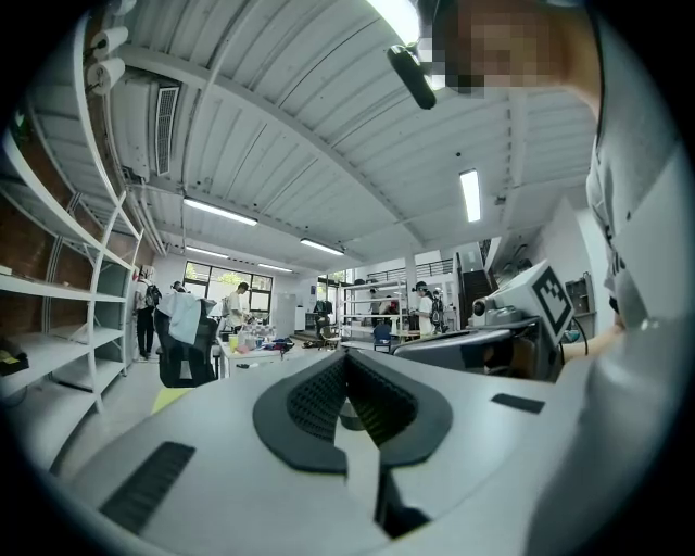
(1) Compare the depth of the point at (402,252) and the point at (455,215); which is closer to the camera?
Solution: point at (455,215)
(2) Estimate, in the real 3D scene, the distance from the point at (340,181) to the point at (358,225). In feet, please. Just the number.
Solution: 4.1
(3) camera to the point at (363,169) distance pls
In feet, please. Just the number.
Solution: 6.3
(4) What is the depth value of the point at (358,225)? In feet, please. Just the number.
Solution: 10.8
